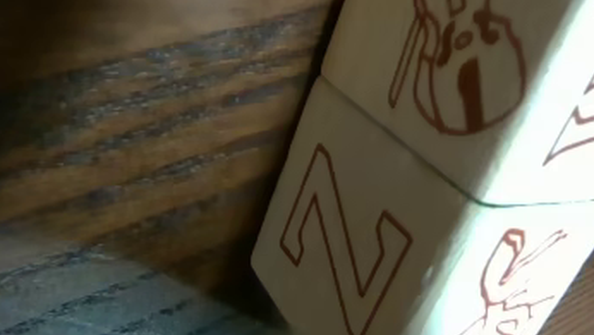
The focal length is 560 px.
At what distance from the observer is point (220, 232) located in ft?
0.251

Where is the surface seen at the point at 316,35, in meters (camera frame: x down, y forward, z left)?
(-0.016, 0.066, -0.002)

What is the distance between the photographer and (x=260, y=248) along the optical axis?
0.079 metres

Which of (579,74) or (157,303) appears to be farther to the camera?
(157,303)

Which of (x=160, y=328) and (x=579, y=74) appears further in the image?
(x=160, y=328)

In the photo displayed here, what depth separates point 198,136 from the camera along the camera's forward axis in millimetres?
66

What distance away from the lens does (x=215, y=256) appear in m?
0.078

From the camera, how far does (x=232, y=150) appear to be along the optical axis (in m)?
0.070

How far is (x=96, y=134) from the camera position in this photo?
0.196ft

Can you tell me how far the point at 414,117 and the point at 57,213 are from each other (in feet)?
0.131

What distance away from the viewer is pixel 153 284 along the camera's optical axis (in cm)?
7.5

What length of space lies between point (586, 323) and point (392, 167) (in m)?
0.165

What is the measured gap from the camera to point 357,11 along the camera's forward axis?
63 millimetres

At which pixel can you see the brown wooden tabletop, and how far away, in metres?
(47, 114), 0.056 metres

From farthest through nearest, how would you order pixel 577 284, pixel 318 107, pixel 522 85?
pixel 577 284 > pixel 318 107 > pixel 522 85

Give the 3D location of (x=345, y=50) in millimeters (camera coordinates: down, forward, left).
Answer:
(-14, 65, -6)

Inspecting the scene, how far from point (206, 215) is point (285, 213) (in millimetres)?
10

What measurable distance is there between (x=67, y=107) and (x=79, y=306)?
2.8 centimetres
